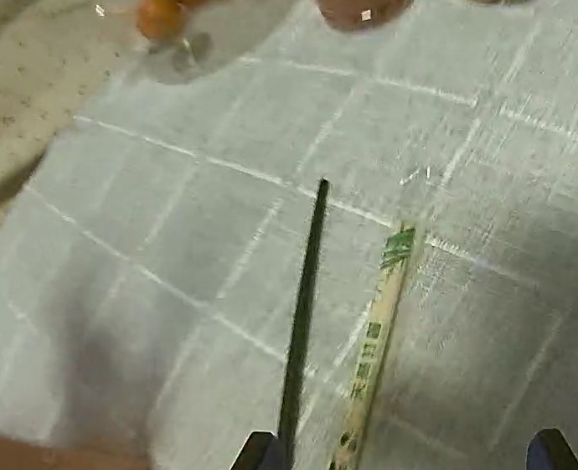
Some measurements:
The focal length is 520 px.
Query: Estimate how far the spot at pixel 486,47 lies from the spot at pixel 348,408 in the physical scene. (Unit: m) Roughly is fine.
Result: 0.19m
Query: Along the camera's depth axis, how much farther is the spot at pixel 69,162 than the spot at pixel 348,408 (m)? Roughly is fine.
Result: 0.18m
Query: Would you say the spot at pixel 199,332 sits under 0.52m away from the camera?
Result: yes
